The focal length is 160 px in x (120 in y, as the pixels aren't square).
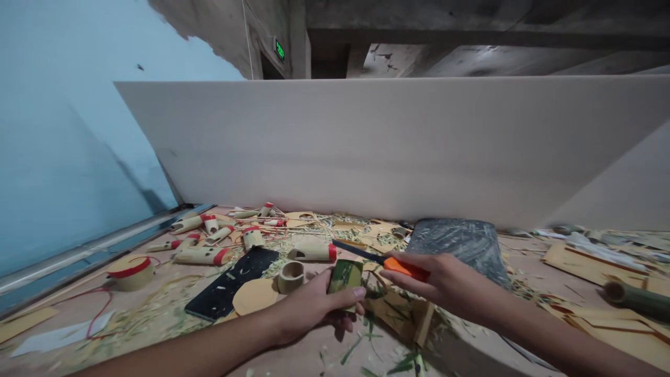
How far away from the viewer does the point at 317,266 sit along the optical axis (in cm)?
35.3

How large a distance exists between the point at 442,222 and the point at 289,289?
0.46m

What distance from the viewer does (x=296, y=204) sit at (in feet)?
2.14

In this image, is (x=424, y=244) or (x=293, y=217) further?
(x=293, y=217)

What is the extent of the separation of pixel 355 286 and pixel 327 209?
1.335 feet

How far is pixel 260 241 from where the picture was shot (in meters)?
0.39

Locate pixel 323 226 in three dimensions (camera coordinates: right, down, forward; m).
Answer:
(-0.023, 0.156, 0.504)

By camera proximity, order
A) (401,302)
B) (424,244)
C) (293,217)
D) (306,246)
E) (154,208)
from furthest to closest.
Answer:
(154,208)
(293,217)
(424,244)
(306,246)
(401,302)

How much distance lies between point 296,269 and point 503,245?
1.863 feet

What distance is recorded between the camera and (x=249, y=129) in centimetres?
59.3

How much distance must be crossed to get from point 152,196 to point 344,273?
3.020 ft

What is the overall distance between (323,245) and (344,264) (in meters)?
0.09

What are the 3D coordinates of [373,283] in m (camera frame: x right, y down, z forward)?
(0.080, 0.243, 0.310)

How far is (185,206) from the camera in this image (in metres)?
0.64

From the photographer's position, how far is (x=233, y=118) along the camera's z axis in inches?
22.27

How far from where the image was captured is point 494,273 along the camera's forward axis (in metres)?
0.31

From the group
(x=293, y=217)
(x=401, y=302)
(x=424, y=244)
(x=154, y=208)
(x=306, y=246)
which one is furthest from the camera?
(x=154, y=208)

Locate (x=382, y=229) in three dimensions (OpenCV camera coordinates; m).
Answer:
(0.151, 0.159, 0.475)

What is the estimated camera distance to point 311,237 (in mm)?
453

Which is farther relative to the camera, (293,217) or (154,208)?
(154,208)

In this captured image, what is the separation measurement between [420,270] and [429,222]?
0.33 meters

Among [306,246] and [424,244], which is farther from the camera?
[424,244]

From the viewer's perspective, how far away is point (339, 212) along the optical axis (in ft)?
1.88
